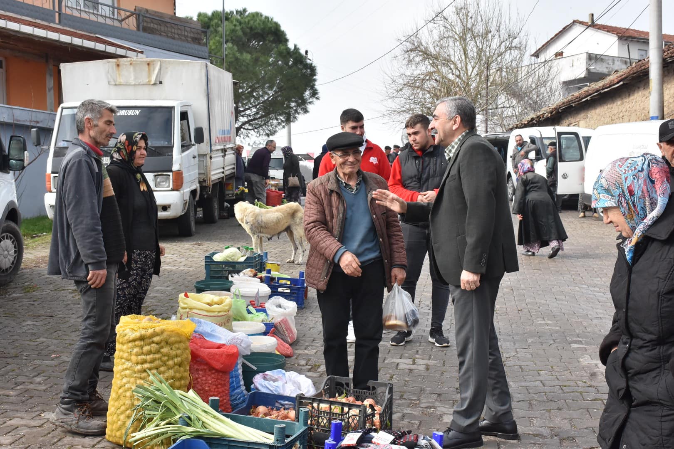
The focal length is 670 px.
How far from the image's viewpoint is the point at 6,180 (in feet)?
29.5

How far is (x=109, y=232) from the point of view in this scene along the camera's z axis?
15.9 ft

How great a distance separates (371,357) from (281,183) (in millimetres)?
21538

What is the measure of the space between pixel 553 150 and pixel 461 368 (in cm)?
1738

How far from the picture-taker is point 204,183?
15359mm

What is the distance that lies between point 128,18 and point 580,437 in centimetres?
2585

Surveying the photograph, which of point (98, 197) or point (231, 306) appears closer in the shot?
point (98, 197)

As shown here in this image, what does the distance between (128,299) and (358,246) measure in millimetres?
2465

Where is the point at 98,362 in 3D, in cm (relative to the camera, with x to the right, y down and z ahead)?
(-166, 96, 466)

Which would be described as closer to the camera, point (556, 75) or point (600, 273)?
point (600, 273)

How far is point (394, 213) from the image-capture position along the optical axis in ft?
16.3

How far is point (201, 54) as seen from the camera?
27.9 meters

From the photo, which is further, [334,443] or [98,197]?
[98,197]

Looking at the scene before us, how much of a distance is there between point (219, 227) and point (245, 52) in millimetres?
21373

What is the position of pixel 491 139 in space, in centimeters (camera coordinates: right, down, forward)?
(665, -365, 2884)

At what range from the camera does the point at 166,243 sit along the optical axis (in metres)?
14.2

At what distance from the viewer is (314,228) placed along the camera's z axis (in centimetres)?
472

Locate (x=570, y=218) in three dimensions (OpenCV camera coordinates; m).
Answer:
(6.90, -0.18, 19.80)

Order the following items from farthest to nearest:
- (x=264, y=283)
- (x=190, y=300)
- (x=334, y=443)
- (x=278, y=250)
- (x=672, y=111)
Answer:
(x=672, y=111), (x=278, y=250), (x=264, y=283), (x=190, y=300), (x=334, y=443)

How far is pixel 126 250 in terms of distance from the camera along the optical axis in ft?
19.4

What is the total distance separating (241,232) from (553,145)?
10310 millimetres

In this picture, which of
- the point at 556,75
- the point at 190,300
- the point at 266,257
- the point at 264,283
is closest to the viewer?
the point at 190,300

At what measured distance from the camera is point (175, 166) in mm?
13164
